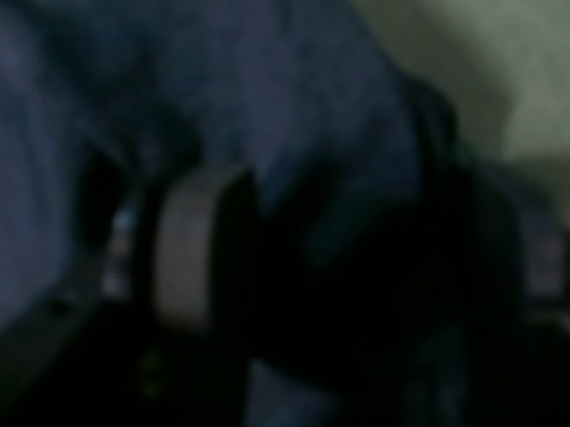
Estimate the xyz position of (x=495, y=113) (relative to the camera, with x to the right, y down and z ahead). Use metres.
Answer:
(0.039, -0.018, 0.121)

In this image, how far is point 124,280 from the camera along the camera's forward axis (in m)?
0.09

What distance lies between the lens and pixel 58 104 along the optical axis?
136 millimetres

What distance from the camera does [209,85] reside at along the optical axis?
131 mm

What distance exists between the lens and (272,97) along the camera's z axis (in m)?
0.12

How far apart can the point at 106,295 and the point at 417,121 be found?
56 mm

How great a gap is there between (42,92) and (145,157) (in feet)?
0.08

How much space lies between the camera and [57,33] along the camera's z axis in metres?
0.14

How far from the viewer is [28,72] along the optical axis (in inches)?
5.52

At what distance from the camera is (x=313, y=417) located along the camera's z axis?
109 millimetres

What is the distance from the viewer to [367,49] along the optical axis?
0.12m

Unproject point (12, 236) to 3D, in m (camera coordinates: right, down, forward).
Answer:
(-0.053, 0.005, 0.139)

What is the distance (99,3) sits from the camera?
0.14m

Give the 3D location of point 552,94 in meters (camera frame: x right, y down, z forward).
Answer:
(0.049, -0.021, 0.119)
